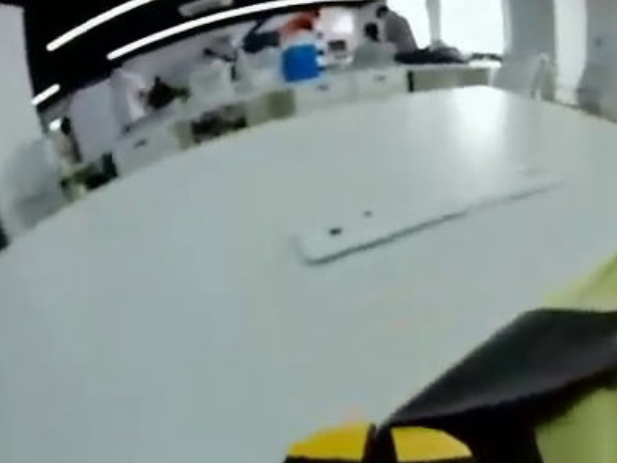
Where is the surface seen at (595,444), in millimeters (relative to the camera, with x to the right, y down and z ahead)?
(97, 72, 65)

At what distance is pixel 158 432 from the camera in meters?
0.136

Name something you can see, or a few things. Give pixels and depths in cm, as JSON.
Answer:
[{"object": "white table", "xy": [175, 322], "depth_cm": 20.8}]

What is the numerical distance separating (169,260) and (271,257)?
0.107 metres

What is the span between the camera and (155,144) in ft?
6.041

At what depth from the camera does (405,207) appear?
0.270 metres

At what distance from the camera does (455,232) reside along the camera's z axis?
225 millimetres

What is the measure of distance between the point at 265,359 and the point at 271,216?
166 mm

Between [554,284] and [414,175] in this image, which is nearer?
[554,284]

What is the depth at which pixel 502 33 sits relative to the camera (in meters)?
3.759

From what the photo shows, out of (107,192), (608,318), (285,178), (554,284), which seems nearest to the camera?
(608,318)

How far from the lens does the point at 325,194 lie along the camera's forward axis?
1.068ft

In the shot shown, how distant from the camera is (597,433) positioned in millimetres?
68

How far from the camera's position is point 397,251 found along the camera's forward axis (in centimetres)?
22.0

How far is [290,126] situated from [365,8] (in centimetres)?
628.6

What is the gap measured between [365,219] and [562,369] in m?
0.190

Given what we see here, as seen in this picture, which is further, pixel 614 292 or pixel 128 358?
pixel 128 358

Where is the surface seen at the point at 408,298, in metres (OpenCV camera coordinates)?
(0.056, 0.037, 0.179)
